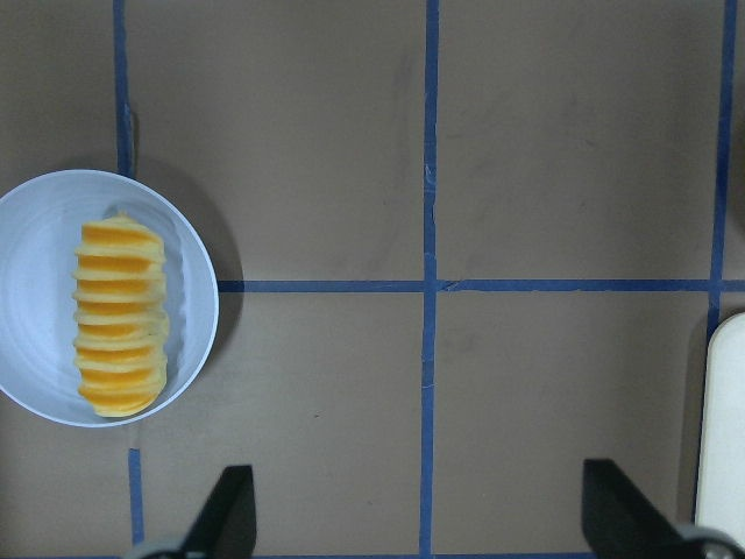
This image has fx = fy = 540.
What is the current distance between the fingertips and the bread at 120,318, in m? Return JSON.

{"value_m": 0.311}

